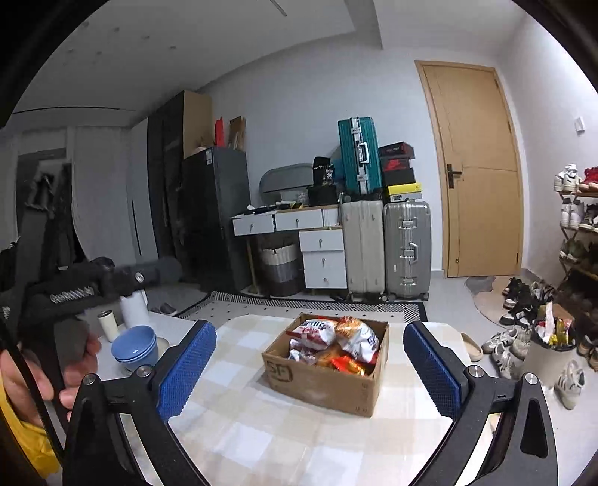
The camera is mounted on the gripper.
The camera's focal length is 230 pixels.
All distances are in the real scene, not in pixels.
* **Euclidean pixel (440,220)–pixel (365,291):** 1.07 metres
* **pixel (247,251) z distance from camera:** 2.37 metres
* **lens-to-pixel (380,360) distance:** 0.35 metres
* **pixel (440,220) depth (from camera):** 2.00 metres
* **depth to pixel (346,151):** 1.77 metres
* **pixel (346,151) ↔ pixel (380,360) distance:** 1.79 metres
